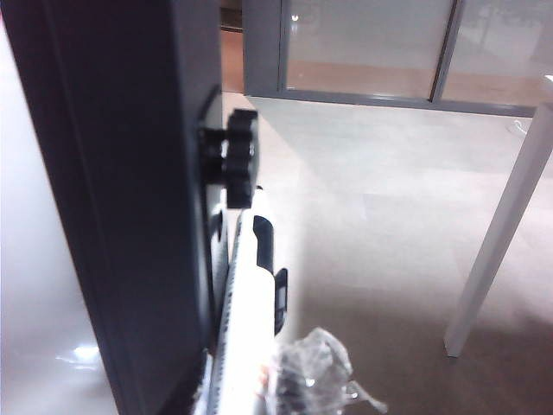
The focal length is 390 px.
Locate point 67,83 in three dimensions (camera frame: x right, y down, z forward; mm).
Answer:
(-38, -22, 70)

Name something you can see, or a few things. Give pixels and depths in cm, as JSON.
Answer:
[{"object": "marker pen", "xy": [251, 295], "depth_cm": 11.9}]

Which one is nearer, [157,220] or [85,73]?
[85,73]

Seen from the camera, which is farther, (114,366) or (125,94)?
(114,366)

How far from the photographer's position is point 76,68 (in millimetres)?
69

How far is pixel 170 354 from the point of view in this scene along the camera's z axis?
0.373 ft

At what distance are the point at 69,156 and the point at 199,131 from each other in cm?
2.7

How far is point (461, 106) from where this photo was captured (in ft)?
8.253

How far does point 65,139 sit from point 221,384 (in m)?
0.063

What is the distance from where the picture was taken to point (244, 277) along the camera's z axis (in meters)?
0.123

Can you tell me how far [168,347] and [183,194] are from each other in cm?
4.9

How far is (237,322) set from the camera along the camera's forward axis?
109 millimetres

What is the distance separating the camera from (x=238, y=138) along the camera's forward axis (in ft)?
0.321

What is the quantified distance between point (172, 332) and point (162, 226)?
0.113 feet

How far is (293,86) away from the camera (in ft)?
7.840

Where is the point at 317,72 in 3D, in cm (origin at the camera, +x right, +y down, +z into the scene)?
(21.5, -79.8, 234.4)

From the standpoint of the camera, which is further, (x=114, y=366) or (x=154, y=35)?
(x=114, y=366)

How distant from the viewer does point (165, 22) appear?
6.5cm
